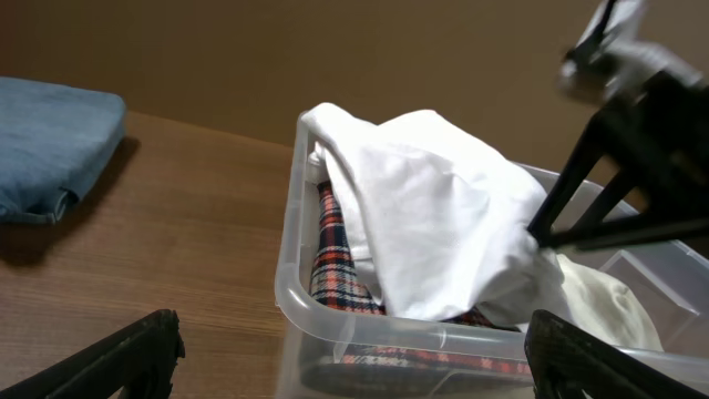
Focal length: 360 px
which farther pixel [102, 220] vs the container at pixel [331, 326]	Pixel [102, 220]
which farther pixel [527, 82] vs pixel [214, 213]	Pixel [527, 82]
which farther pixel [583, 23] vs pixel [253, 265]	Pixel [583, 23]
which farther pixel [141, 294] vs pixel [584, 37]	Pixel [141, 294]
